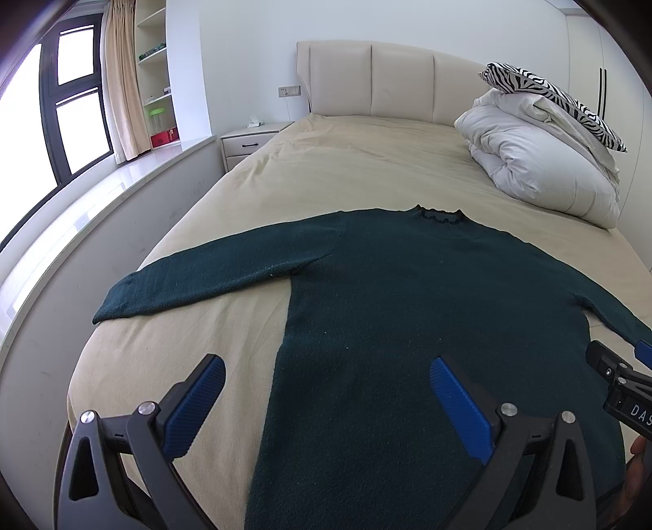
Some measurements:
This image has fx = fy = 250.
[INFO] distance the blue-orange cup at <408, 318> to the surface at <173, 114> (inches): No blue-orange cup visible
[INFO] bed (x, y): <346, 162>
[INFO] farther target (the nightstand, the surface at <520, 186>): nightstand
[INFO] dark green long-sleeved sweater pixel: <428, 294>
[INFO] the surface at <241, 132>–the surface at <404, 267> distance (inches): 71
